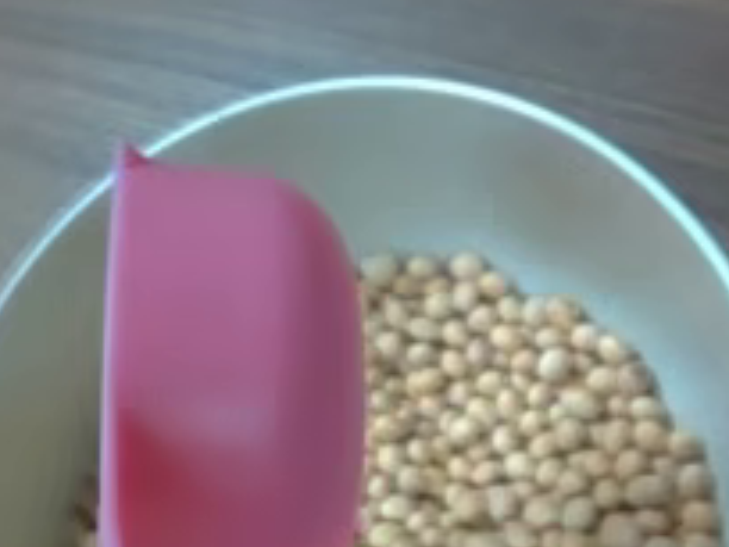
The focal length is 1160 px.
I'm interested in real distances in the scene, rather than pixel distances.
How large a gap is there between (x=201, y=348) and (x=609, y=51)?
0.215 m

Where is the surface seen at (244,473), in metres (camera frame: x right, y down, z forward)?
(-0.015, 0.024, 0.139)

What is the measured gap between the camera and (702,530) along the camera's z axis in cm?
22.4

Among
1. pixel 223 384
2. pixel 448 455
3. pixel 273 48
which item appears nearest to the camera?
pixel 223 384

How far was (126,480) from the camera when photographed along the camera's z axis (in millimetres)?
131

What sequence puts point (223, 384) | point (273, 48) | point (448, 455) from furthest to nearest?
point (273, 48), point (448, 455), point (223, 384)

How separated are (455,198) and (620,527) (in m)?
0.071

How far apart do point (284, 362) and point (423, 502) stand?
10.6 centimetres

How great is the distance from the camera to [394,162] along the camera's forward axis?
236mm

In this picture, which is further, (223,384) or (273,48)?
(273,48)

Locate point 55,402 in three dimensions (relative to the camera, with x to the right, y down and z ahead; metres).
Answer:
(-0.070, 0.029, 0.253)

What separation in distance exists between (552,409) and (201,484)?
4.81 inches

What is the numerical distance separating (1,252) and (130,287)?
0.271 meters

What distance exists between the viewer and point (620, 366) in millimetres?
241

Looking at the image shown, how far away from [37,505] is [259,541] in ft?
0.412

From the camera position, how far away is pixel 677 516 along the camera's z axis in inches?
8.95

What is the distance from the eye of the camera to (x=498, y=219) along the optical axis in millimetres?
241

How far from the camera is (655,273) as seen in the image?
21.1cm

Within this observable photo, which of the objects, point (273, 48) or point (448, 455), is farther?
point (273, 48)

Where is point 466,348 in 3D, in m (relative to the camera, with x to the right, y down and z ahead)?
(0.020, 0.016, 0.253)

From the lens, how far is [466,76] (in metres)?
0.343

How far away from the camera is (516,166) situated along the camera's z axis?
22.2 cm
